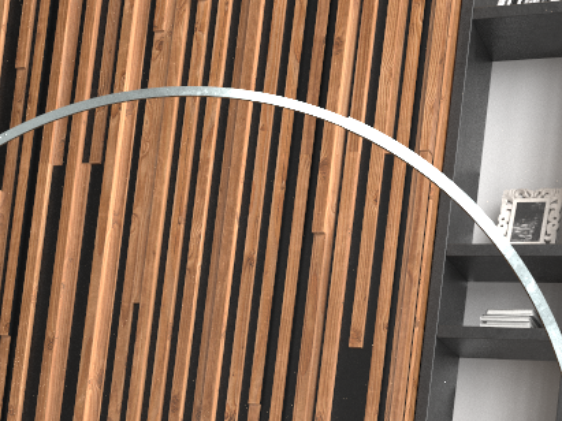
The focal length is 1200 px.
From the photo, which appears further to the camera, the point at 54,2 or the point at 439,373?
the point at 54,2

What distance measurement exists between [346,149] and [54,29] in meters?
1.36

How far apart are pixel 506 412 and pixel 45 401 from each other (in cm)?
167

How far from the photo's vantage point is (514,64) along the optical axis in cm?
465

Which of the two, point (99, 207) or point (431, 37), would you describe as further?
point (99, 207)

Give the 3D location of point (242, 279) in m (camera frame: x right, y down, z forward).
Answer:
(-0.13, 0.24, 4.23)

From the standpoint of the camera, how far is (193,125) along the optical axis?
449 centimetres

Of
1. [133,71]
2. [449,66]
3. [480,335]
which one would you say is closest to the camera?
[480,335]

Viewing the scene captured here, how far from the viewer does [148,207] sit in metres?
4.47

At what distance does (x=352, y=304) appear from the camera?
4067mm

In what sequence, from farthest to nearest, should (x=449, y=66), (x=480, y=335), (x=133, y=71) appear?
(x=133, y=71) → (x=449, y=66) → (x=480, y=335)

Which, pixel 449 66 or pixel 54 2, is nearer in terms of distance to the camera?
pixel 449 66

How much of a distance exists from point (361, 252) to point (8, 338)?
141 cm

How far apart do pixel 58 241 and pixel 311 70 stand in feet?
3.63

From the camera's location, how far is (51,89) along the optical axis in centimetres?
477

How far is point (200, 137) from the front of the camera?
4.49 m

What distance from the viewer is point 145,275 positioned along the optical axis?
14.3 feet

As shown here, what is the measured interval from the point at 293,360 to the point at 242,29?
1.22 metres

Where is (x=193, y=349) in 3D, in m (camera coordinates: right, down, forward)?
(-0.31, 0.48, 4.24)

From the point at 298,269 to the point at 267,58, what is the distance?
0.79 m

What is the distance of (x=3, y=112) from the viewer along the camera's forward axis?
191 inches

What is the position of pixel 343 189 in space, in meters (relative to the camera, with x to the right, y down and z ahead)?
(0.21, -0.06, 4.18)

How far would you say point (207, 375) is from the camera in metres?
4.15
